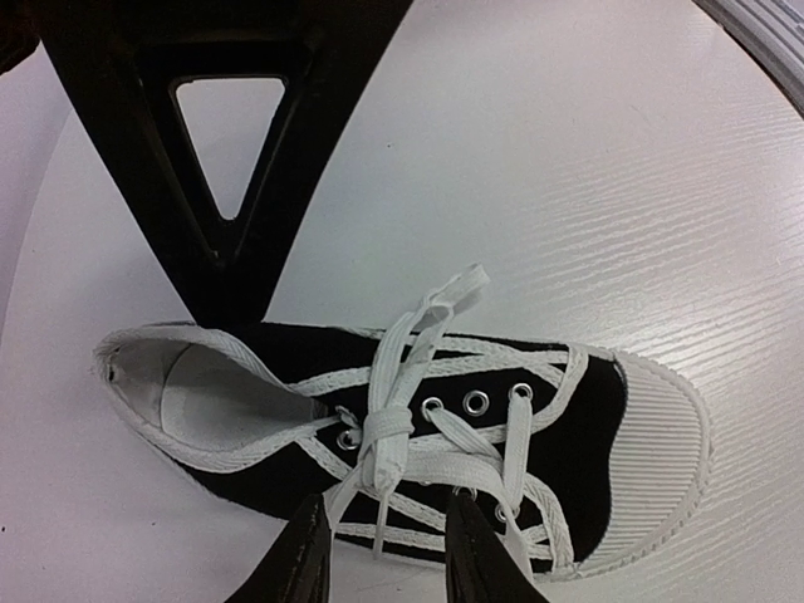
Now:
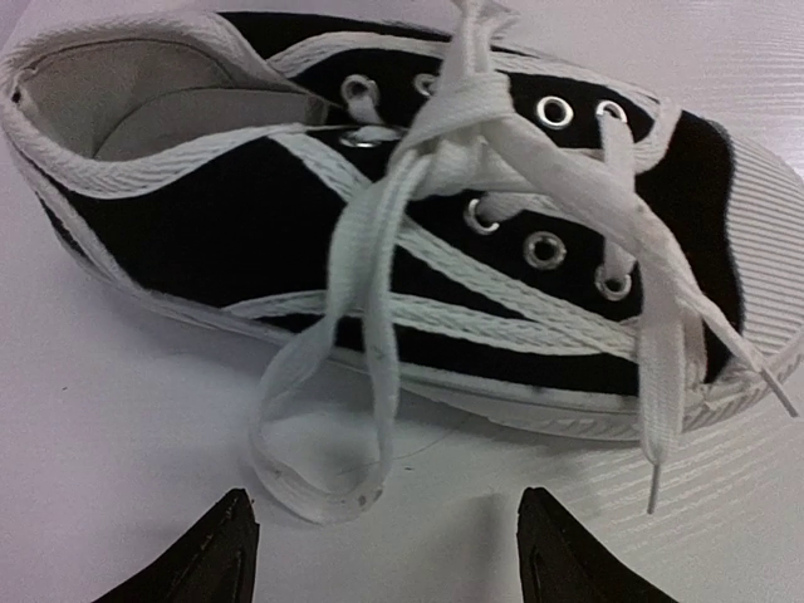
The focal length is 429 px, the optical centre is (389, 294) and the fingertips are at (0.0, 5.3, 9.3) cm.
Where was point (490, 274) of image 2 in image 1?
[429, 511]
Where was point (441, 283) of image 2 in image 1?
[400, 517]
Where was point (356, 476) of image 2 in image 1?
[370, 591]
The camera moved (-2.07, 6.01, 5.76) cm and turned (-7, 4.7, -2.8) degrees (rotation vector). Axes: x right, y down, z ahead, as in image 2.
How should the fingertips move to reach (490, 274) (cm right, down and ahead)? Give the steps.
Match in image 1: (429, 511)
Lens distortion: too large to triangulate
Estimated depth ≈ 8.2 cm
Right of the camera = (x − centre x) × depth / focal length = (490 − 389) × 8.2 / 429 = 1.9 cm
Down from the camera = (y − centre y) × depth / focal length = (274 − 294) × 8.2 / 429 = -0.4 cm
From the fingertips = (right, down, depth) − fingertips = (1.9, -0.4, 8.2) − (0.0, 5.3, 9.3) = (1.9, -5.7, -1.1) cm
Between the fingers? no
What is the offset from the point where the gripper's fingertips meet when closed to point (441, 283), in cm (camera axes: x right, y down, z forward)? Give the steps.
Match in image 1: (400, 517)
Lens distortion: too large to triangulate
Estimated depth ≈ 8.1 cm
Right of the camera = (x − centre x) × depth / focal length = (441 − 389) × 8.1 / 429 = 1.0 cm
Down from the camera = (y − centre y) × depth / focal length = (283 − 294) × 8.1 / 429 = -0.2 cm
From the fingertips = (right, down, depth) − fingertips = (1.0, -0.2, 8.1) − (0.0, 5.3, 9.3) = (1.0, -5.5, -1.2) cm
Between the fingers? no
